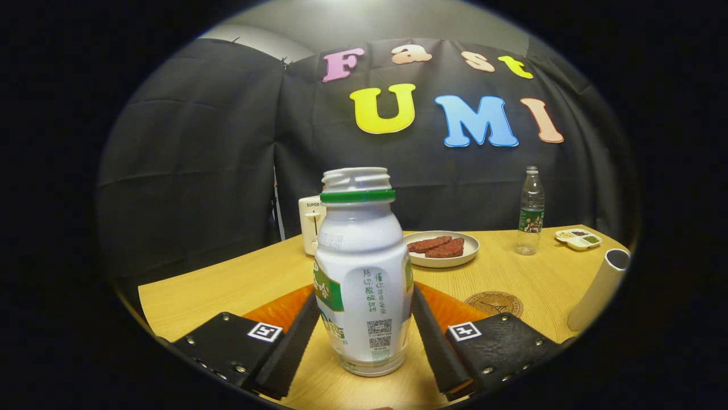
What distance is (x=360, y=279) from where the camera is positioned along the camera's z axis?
0.092 metres

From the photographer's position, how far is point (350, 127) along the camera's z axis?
757 millimetres

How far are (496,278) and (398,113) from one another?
0.785 metres

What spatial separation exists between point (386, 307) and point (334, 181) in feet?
0.289

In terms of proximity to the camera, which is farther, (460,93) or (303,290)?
(460,93)

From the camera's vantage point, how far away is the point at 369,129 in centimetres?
74.3

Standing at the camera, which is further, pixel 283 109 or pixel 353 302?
pixel 283 109

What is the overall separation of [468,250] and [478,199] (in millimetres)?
403

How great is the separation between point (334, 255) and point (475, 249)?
0.361 metres

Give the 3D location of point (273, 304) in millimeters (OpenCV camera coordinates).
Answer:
(-65, 71, 99)

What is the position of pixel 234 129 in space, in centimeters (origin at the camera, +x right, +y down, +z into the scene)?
(-62.7, -43.9, 60.7)

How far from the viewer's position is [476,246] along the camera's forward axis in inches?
14.32

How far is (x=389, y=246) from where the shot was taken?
0.325 feet

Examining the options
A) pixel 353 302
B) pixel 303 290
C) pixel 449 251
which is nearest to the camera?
pixel 353 302

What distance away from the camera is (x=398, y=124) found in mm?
714

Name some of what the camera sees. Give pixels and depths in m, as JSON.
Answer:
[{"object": "plate", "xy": [469, 249], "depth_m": 0.378}, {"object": "toaster", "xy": [310, 224], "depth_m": 0.399}, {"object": "white bottle", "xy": [363, 274], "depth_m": 0.092}]

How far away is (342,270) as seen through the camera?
0.092 metres

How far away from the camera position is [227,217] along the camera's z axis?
0.641 metres
